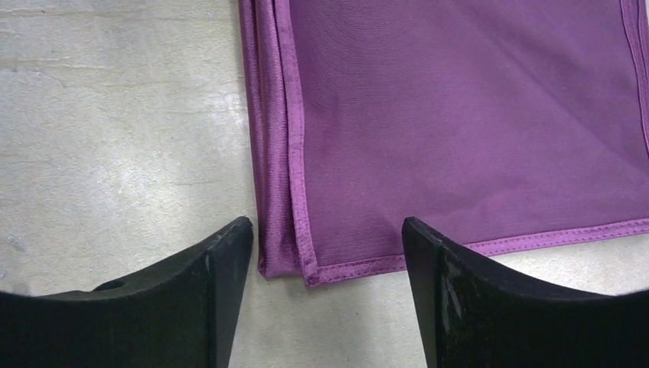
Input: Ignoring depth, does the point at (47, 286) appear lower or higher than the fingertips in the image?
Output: Lower
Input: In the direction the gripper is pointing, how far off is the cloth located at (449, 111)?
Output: 62 millimetres
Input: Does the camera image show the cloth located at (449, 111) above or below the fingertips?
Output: Above
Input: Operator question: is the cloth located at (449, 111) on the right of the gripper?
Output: Yes
